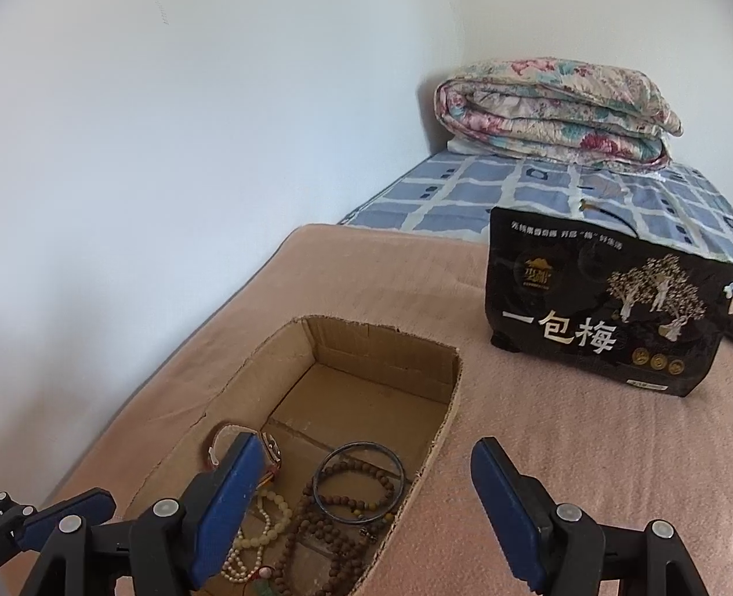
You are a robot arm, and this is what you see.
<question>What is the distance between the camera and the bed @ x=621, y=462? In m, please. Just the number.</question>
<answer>0.211</answer>
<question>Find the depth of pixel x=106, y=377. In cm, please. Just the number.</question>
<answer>35.5</answer>
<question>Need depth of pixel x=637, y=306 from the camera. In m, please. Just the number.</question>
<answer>0.240</answer>
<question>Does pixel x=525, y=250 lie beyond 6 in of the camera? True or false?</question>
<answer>True.</answer>
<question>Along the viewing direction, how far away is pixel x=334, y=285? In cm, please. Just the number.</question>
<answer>48.7</answer>
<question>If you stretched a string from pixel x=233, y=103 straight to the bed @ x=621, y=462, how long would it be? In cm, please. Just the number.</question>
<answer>63.2</answer>
